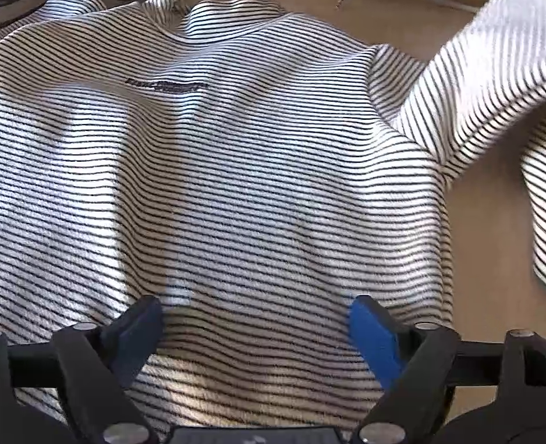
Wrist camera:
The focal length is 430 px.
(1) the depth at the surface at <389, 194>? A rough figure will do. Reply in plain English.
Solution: Looking through the camera, the surface at <389, 194> is about 7 inches away.
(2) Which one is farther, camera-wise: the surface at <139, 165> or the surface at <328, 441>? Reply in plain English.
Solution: Of the surface at <139, 165> and the surface at <328, 441>, the one with the larger depth is the surface at <139, 165>.
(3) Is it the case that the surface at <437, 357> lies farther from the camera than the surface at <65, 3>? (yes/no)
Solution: no
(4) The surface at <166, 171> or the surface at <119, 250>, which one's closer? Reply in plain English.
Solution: Of the surface at <119, 250> and the surface at <166, 171>, the lower depth value goes to the surface at <119, 250>.
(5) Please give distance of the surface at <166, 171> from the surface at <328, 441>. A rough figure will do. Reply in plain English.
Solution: A string stretched from the surface at <166, 171> to the surface at <328, 441> would measure 7 inches.
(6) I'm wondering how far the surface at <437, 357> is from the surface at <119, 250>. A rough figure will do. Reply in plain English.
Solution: In the real scene, the surface at <119, 250> and the surface at <437, 357> are separated by 5 inches, point to point.
